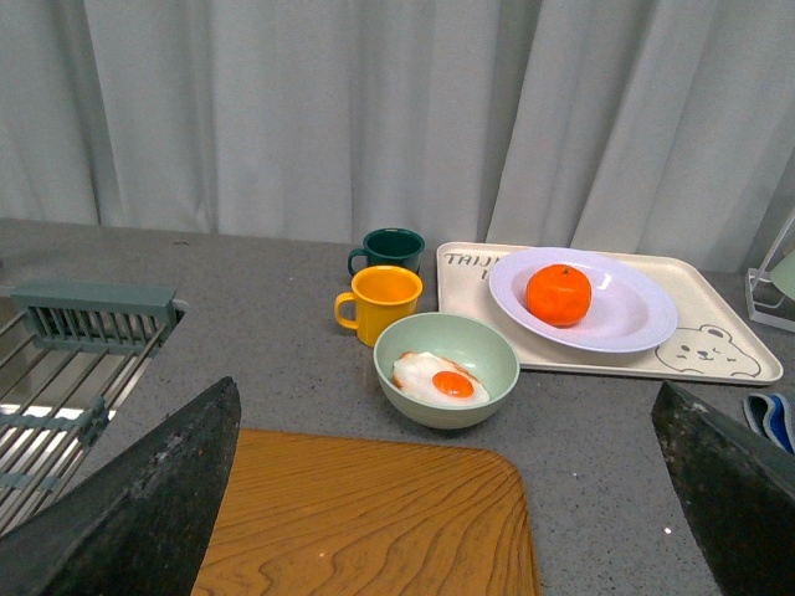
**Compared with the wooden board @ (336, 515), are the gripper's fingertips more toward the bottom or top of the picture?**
top

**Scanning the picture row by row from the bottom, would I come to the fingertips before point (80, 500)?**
no

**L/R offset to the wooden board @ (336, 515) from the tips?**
left 5.4cm

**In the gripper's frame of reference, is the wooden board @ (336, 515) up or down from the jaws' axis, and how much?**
down 24.7cm

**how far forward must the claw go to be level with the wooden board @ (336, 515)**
15.7cm

